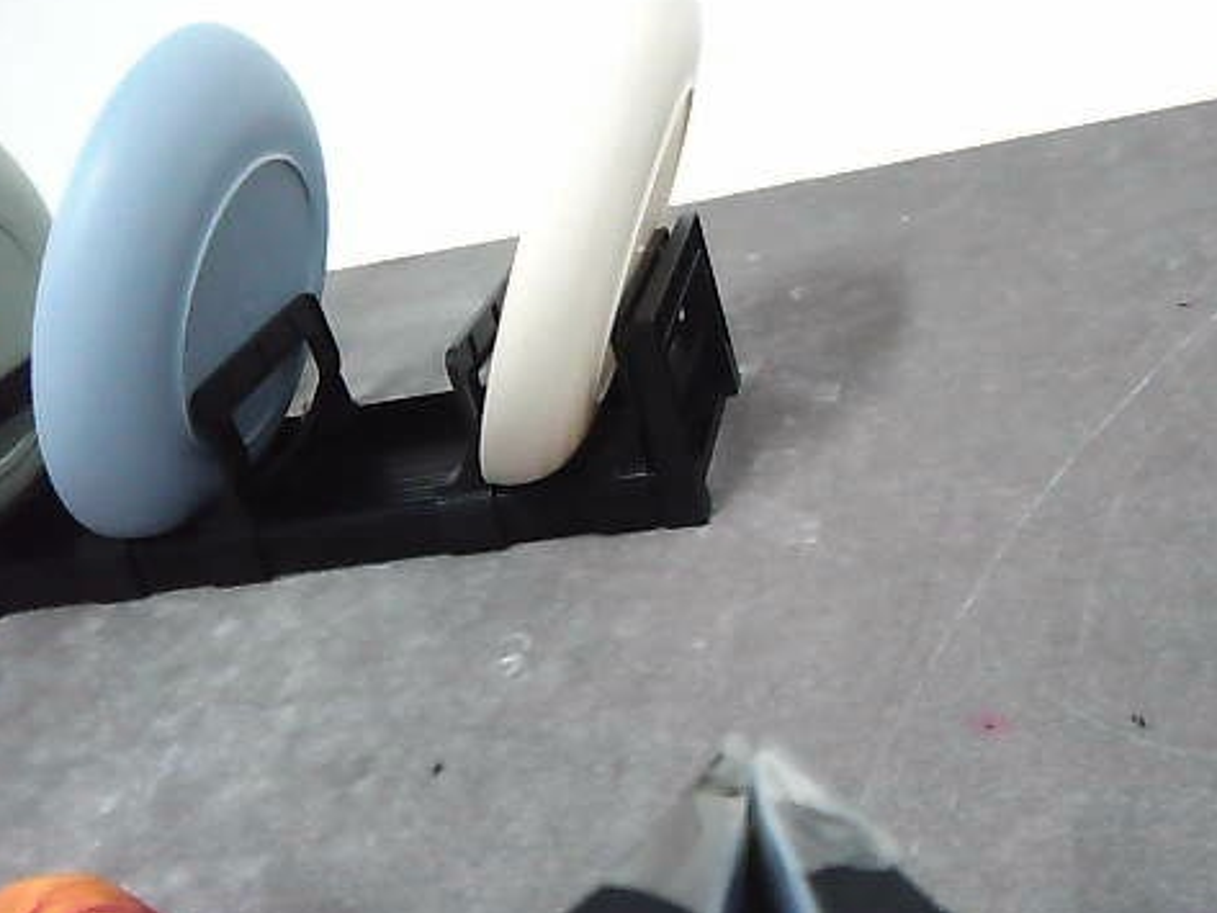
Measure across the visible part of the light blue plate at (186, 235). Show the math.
Actual size ≈ 17.6 cm
Edges: (62, 501), (277, 65)
Size in pixels = √((277 − 62)² + (501 − 65)²) = 486 px
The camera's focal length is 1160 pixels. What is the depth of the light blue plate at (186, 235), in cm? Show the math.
Distance from the camera = focal length × actual size ÷ size in pixels = 1160 × 17.6 ÷ 486 = 42.0 cm
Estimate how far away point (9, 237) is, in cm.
49.0
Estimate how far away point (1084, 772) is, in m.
0.283
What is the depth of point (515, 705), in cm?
35.5
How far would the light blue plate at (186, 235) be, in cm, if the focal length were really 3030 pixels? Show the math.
Distance from the camera = focal length × actual size ÷ size in pixels = 3030 × 17.6 ÷ 486 = 109.7 cm
